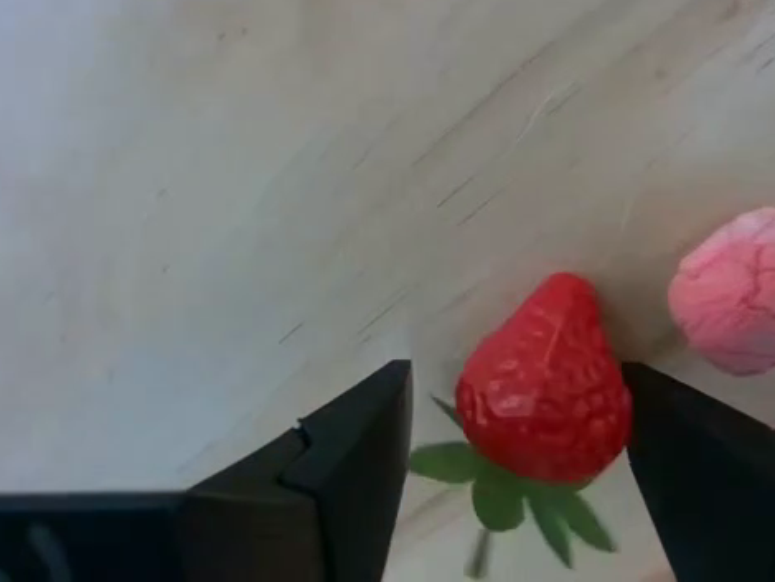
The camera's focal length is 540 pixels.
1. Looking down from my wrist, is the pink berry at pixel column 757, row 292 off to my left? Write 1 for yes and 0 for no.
0
